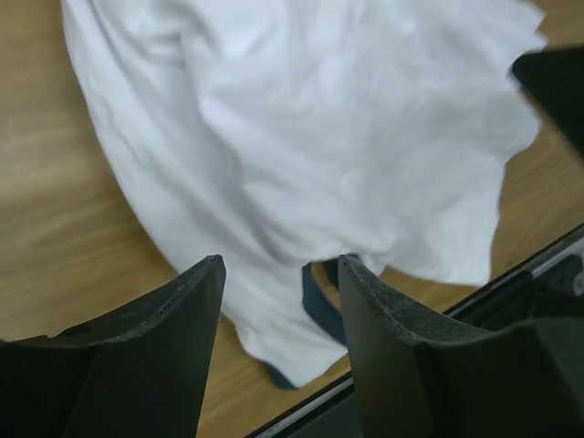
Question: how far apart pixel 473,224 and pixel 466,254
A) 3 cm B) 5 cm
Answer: A) 3 cm

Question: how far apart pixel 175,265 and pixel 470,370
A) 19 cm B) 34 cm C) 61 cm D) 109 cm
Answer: A) 19 cm

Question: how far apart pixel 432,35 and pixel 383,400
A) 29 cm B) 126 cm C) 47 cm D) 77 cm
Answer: A) 29 cm

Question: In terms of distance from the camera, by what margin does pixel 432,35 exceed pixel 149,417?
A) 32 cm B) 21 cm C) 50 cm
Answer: B) 21 cm

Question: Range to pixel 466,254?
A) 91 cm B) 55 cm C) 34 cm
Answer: C) 34 cm

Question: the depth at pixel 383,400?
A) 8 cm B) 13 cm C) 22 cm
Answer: A) 8 cm

